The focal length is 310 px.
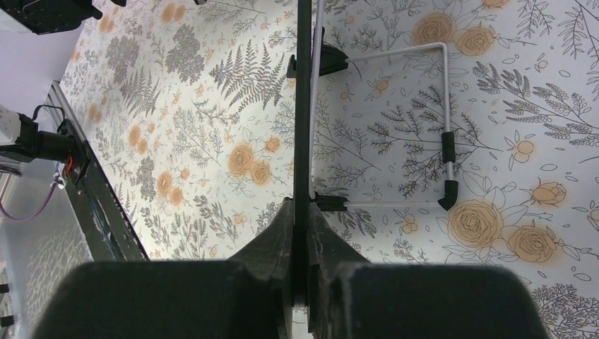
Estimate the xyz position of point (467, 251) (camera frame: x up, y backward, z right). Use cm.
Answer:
(-6.3, -24.7, 13.5)

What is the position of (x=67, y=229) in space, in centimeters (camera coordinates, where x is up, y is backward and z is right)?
(-12.2, -66.3, -51.4)

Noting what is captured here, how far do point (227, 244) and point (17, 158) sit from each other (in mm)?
546

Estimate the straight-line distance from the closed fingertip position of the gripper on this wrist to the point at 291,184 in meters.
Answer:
0.20

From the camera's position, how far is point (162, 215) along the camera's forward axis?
48.2cm

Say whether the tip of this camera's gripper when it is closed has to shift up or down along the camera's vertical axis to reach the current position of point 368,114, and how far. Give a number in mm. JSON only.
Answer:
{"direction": "up", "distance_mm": 78}

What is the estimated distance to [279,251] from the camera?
0.282 feet

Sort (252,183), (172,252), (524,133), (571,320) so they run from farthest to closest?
(172,252)
(252,183)
(524,133)
(571,320)

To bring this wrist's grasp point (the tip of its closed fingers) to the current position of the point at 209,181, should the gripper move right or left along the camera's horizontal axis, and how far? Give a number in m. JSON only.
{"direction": "left", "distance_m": 0.130}

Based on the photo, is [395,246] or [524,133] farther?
[395,246]

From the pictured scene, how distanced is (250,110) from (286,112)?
61 mm

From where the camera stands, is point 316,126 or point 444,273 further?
point 316,126

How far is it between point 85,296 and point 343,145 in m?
0.30

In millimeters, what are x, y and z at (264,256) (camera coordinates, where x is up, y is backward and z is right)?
(-22, -82, -10)

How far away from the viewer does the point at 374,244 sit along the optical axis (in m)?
0.29

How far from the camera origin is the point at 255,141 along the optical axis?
393mm

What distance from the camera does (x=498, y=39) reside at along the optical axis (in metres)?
0.26

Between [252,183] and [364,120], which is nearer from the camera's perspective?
[364,120]

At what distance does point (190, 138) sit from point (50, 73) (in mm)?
683

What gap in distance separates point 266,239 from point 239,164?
31.8cm

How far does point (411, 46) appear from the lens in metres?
0.29

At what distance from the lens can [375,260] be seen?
0.29 m

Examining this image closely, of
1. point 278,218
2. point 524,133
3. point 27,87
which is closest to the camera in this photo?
point 278,218

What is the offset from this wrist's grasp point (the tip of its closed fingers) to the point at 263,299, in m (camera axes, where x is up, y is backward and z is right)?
(-0.002, 0.102, -0.005)

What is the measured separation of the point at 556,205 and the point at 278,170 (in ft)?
0.85

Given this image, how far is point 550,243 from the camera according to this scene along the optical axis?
220 millimetres

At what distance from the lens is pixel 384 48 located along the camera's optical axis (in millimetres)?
313
